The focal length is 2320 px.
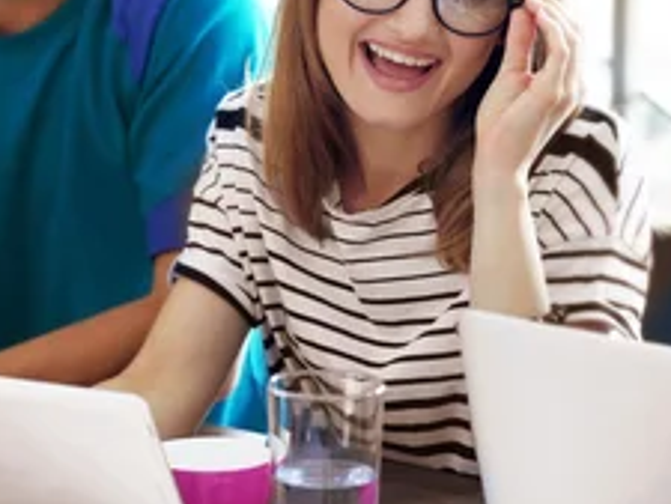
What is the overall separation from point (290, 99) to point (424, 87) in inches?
5.8

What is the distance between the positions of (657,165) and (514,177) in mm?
3029

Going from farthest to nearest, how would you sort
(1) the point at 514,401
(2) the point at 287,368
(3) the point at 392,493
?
1. (2) the point at 287,368
2. (3) the point at 392,493
3. (1) the point at 514,401

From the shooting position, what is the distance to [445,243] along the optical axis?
189 centimetres

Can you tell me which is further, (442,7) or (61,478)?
(442,7)

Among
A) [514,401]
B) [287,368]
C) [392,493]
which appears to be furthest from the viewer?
[287,368]

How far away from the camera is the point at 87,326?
6.90 ft

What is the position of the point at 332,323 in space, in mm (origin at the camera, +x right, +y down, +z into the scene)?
(-2, 60, 1948)

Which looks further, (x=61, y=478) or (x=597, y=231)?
(x=597, y=231)

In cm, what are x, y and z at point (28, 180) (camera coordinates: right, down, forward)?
(-31, -7, 235)

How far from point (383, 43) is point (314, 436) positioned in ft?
1.55

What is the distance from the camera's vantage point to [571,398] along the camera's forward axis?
1.28 meters

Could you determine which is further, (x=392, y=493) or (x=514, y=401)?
(x=392, y=493)

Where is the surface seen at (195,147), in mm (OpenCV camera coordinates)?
(-134, -100, 2221)

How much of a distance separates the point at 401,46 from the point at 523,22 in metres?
0.10

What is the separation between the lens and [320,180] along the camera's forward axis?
6.42 ft

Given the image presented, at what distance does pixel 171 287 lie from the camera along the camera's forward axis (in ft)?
6.64

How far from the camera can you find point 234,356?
195 centimetres

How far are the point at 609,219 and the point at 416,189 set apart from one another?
0.17 meters

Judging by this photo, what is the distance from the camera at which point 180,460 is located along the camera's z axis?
5.32ft

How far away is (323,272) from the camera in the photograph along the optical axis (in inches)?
76.8

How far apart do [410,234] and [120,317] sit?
12.9 inches

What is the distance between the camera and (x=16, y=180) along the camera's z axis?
2.34 meters
